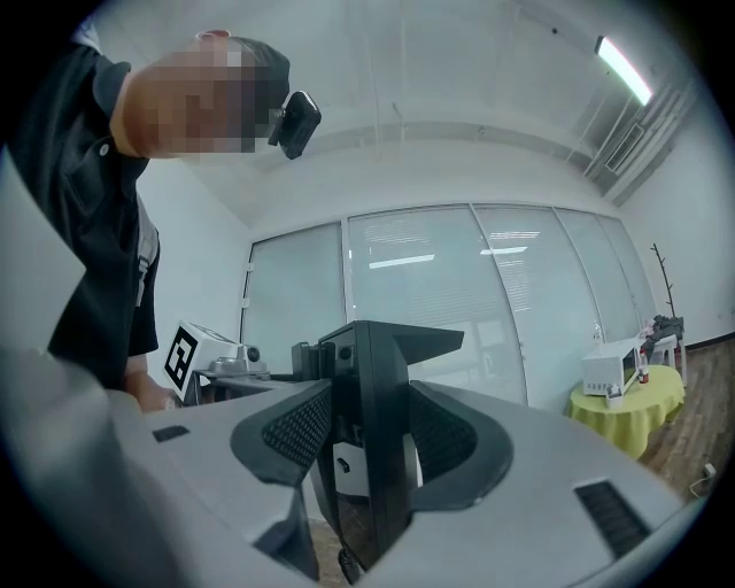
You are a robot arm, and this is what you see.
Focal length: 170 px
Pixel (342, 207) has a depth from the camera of 1.41m.
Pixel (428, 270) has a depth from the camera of 1.17m.
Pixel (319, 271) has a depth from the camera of 1.25m.
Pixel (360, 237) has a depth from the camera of 1.32m.
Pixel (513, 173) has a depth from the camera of 1.37m.
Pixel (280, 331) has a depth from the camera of 1.16m.
